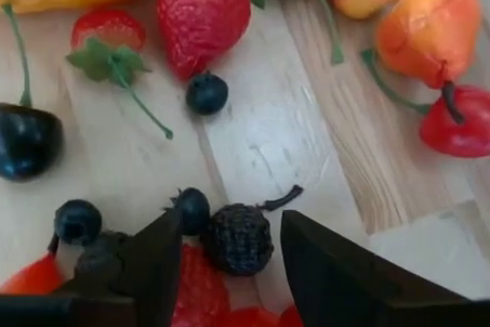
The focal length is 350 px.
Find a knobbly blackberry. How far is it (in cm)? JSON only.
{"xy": [236, 237], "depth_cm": 11.0}
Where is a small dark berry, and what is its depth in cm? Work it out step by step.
Pixel: (77, 216)
Endpoints: (54, 221), (101, 221)
Apparent size = 101 - 54 = 47 px
Physical size ≈ 1.5 cm
Distance from the camera = focal length * physical size / apparent size = 350 * 1.5 / 47 = 11.2 cm
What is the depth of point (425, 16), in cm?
11.3
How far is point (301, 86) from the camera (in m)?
0.13
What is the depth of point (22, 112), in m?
0.11
